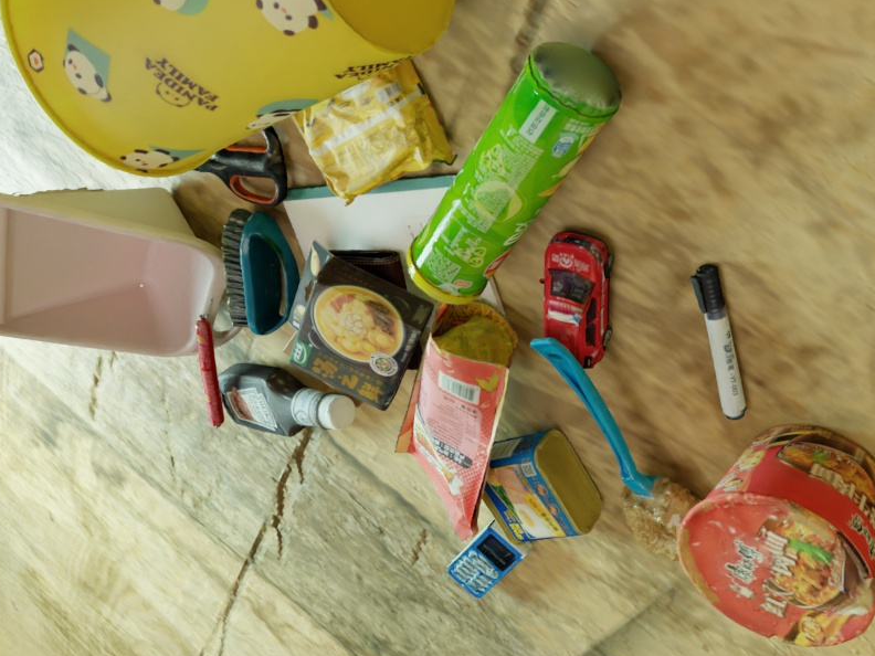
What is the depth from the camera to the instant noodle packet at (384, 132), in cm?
83.0
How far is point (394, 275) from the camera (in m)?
0.933
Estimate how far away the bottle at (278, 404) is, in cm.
109.6
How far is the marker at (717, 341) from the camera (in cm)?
75.7
